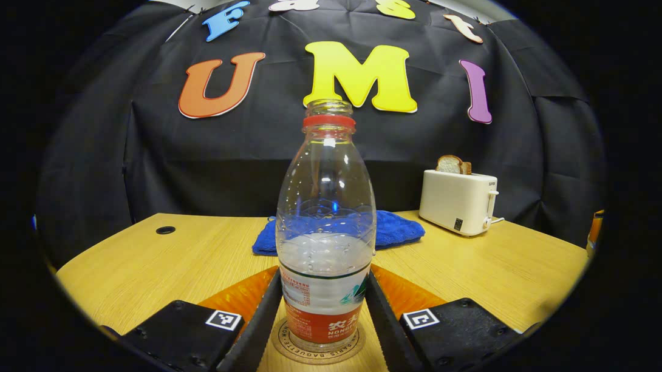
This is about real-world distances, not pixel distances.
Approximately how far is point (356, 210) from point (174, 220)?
1.820ft

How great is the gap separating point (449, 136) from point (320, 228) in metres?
0.603

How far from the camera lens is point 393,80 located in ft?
1.552

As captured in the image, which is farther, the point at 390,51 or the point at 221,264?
the point at 390,51

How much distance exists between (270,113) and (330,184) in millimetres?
455

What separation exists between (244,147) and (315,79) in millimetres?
282

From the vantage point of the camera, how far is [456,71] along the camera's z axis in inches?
19.10

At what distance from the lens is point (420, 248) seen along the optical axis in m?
0.319

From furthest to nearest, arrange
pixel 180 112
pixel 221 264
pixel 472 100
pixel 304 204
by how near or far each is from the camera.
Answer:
pixel 472 100, pixel 180 112, pixel 221 264, pixel 304 204

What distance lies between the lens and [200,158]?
0.444 metres

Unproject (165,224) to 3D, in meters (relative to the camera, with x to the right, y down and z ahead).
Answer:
(-0.441, 0.113, 0.371)

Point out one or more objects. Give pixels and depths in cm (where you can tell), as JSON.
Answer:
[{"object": "wooden table", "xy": [139, 271]}, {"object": "white toaster", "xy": [459, 201], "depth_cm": 36.2}, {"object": "water bottle", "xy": [325, 235]}, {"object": "blue cloth", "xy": [394, 230], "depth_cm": 34.6}, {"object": "round coaster", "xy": [318, 349]}]

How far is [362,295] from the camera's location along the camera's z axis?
102mm

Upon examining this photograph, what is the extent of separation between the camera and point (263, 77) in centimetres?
45.4

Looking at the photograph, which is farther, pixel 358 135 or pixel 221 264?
pixel 358 135

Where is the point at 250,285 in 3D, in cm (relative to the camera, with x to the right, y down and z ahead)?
(-5.1, 7.1, 10.1)

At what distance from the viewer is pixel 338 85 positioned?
46.2cm

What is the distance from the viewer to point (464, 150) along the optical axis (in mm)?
530
